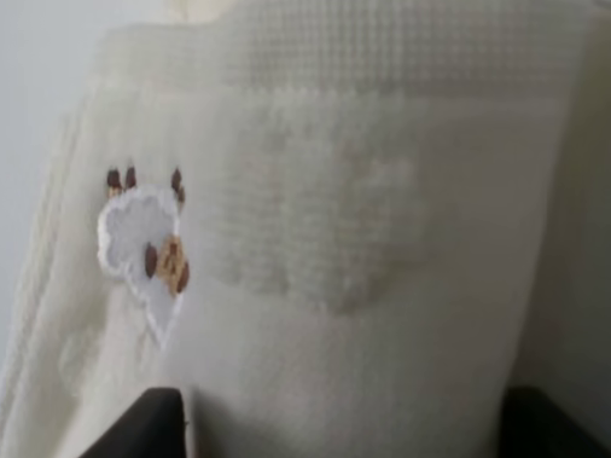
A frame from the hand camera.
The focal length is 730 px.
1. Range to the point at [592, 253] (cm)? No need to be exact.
10
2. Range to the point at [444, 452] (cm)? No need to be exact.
10
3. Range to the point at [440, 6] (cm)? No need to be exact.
9
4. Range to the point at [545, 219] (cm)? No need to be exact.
10
